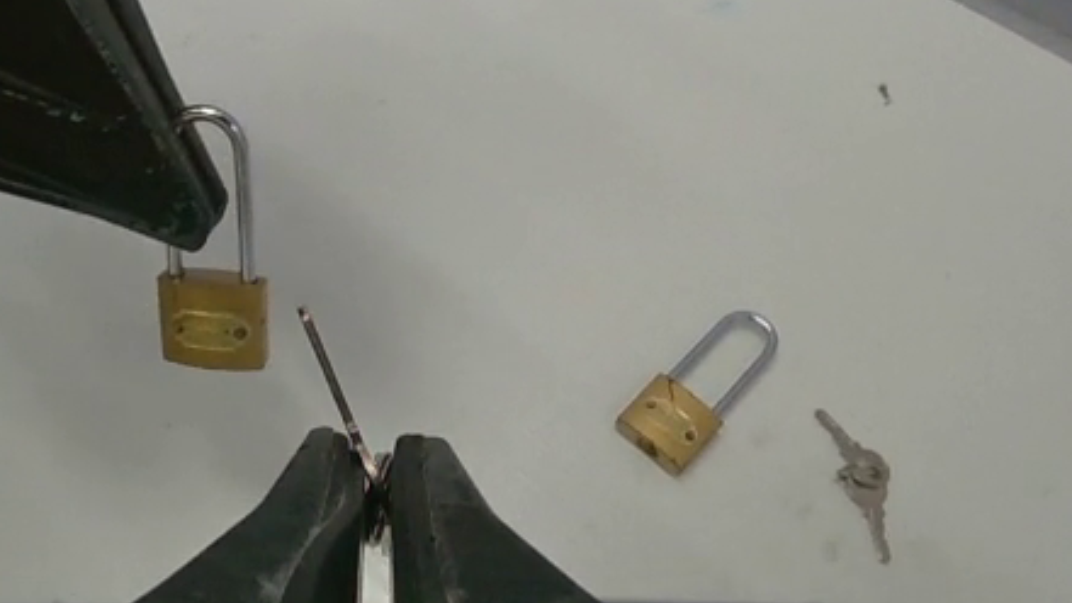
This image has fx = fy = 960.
How far does the camera sit from the key at pixel column 864, row 475? Measure in cm.
Around 34.8 cm
Give me the width of the padlock at pixel column 669, row 421, please. Measure in cm.
Around 2.6 cm
